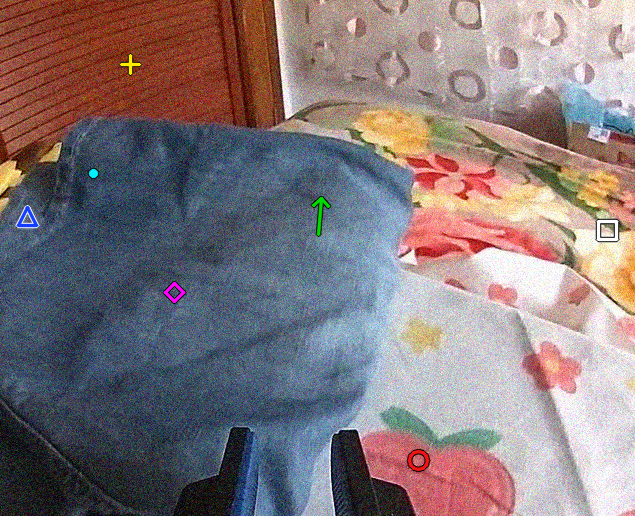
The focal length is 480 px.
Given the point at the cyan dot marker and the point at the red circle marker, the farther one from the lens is the point at the cyan dot marker.
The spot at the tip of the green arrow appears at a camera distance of 11.6 inches.
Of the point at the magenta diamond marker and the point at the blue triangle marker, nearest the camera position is the point at the magenta diamond marker.
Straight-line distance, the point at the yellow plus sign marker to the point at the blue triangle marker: 28.7 inches.
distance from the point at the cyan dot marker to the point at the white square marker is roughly 34.4 inches
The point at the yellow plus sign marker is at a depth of 35.5 inches.
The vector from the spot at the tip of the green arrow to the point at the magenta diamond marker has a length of 4.1 inches.
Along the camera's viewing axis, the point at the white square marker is 32.3 inches out.
